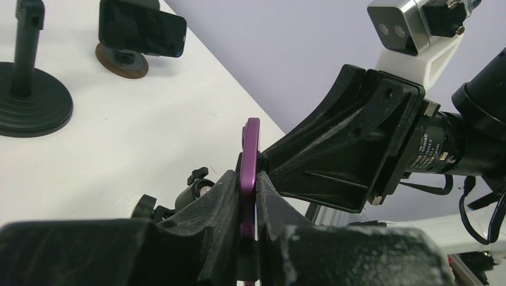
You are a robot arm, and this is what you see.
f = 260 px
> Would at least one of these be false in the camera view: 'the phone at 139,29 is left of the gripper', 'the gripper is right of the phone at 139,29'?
No.
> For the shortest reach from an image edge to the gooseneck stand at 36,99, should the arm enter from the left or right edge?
Left.
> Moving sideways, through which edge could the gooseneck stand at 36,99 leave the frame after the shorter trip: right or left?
Left.
